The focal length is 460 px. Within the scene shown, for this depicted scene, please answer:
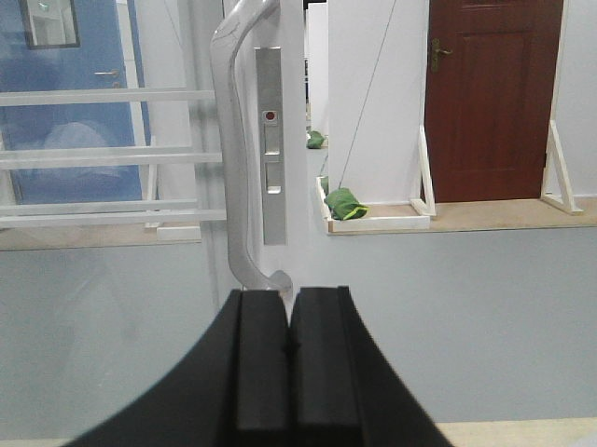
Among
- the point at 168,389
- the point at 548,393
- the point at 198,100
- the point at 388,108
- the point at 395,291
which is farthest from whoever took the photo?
the point at 388,108

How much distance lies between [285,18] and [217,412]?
1.457 ft

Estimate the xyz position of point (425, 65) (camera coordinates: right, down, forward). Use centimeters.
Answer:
(87.9, -87.9, 294.2)

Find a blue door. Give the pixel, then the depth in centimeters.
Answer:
(75, 113), 51.8 centimeters

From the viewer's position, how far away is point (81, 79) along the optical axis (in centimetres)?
51.2

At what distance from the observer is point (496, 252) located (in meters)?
2.44

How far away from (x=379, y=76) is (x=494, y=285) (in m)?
1.50

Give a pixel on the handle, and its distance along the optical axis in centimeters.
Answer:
[234, 141], 43.5 centimeters

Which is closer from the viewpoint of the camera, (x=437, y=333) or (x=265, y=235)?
(x=265, y=235)

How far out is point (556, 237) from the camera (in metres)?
2.60

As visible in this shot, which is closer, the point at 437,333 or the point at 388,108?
the point at 437,333

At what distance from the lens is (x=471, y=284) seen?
2107 mm

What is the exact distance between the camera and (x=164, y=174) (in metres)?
0.52

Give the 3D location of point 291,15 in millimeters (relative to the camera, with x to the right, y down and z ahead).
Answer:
(4, -188, 461)

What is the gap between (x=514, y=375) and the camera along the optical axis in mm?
1497

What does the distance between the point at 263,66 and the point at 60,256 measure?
319 millimetres

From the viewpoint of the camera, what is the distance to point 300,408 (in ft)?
0.25

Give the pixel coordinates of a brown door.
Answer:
(490,92)

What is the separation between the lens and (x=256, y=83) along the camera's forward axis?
1.542 feet
